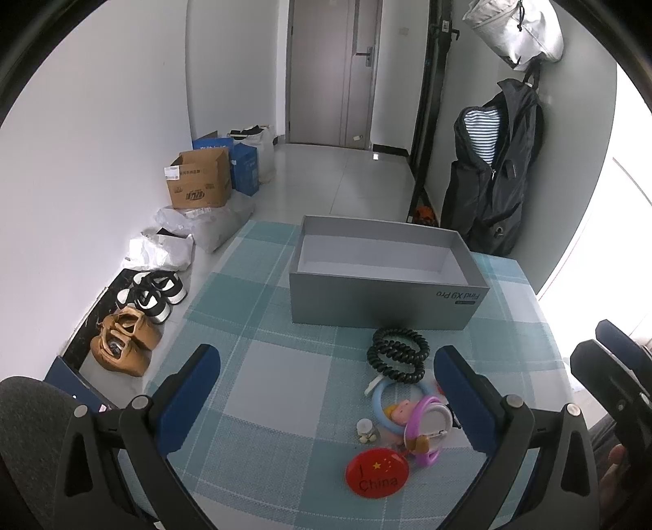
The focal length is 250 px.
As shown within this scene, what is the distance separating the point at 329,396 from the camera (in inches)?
7.25

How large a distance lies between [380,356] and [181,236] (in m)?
1.04

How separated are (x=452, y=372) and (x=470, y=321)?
0.626 feet

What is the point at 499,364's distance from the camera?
7.95 inches

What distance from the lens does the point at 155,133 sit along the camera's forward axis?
2.487 feet

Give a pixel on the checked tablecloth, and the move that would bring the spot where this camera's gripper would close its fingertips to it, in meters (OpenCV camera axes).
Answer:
(261, 367), offset (-0.054, 0.041, 0.069)

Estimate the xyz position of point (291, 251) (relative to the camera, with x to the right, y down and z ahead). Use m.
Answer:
(-0.043, -0.033, 0.317)

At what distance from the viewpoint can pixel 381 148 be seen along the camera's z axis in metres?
2.19

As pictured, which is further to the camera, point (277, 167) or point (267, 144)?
point (277, 167)

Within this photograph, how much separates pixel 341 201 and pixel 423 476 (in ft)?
4.45

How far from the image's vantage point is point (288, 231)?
35.2 centimetres

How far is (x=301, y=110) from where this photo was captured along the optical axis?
206.6 cm

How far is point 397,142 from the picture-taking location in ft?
6.95

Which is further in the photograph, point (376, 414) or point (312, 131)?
point (312, 131)

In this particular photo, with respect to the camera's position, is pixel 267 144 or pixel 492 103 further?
pixel 267 144

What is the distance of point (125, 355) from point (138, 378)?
9.0cm

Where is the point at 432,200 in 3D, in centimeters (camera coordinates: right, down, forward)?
(57.2, -41.7, 122.2)

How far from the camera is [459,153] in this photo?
0.42m
